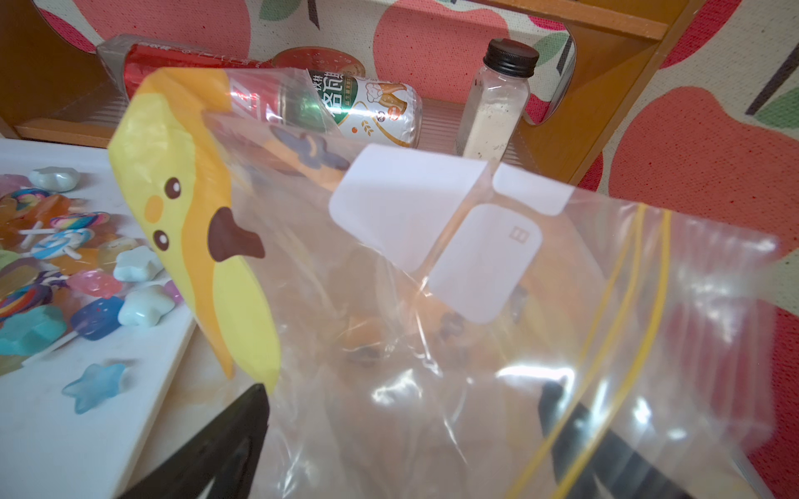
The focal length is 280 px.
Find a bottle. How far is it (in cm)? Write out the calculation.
Pixel: (500, 89)
Edges: (469, 92), (523, 110)
Size in pixels = √((523 - 469)² + (110 - 92)²) = 57 px
True size ≈ 5.0 cm
Depth = focal length · true size / size in pixels = 280 · 5.0 / 57 = 24.6 cm
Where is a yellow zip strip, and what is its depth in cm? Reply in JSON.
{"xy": [578, 466], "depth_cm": 8.0}
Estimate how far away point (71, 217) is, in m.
0.180
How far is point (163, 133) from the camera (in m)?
0.119
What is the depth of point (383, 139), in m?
0.241
